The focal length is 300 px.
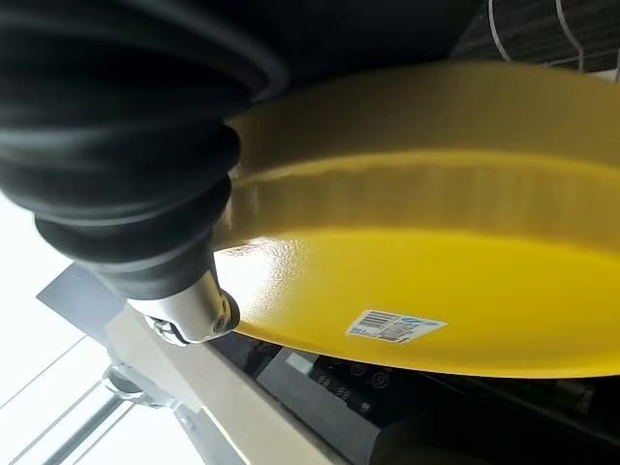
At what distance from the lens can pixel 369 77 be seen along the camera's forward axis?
2.89 inches

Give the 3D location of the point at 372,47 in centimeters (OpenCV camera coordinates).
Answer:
(1.6, -4.2, 6.5)

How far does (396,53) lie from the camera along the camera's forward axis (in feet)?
0.22

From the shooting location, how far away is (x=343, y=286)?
0.524 feet

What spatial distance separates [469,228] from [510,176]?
0.01 m

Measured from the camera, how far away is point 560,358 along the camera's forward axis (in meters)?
0.19

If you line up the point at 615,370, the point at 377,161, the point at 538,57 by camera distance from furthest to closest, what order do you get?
1. the point at 538,57
2. the point at 615,370
3. the point at 377,161

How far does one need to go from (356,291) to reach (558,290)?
0.08 metres

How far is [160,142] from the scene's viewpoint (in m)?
0.05

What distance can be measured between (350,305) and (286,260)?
0.204 ft

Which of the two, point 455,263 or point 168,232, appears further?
point 455,263

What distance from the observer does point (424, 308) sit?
0.16 m

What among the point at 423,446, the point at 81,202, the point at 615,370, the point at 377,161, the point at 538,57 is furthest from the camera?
the point at 538,57

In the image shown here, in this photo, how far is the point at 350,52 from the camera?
2.59 inches

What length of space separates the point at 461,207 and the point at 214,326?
0.289 feet

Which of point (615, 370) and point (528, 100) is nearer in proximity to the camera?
point (528, 100)

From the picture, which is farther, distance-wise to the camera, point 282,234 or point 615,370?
point 615,370

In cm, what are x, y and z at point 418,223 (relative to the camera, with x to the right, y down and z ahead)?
(2.8, -0.6, 7.0)

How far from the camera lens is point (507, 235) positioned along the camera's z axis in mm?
68

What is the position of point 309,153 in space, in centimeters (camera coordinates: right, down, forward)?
(0.3, -2.3, 7.4)

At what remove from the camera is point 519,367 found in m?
0.21

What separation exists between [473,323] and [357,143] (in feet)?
0.48
